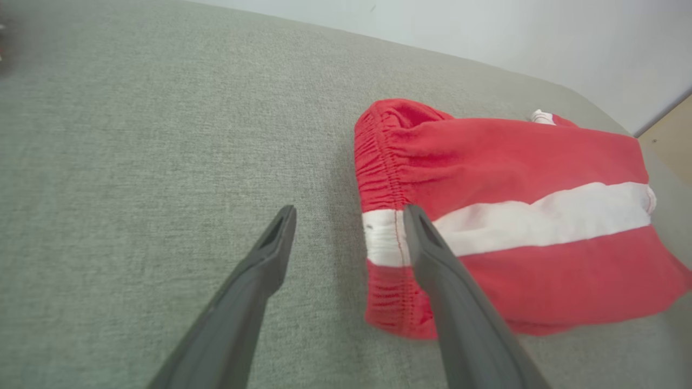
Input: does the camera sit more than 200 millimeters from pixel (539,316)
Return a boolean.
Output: false
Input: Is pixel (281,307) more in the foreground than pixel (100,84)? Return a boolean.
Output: true
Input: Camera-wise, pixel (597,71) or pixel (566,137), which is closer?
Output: pixel (566,137)
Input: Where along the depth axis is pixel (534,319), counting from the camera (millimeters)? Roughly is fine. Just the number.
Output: 117
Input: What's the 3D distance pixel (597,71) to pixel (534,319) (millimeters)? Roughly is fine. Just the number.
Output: 987
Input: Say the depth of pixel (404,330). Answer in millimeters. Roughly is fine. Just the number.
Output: 109
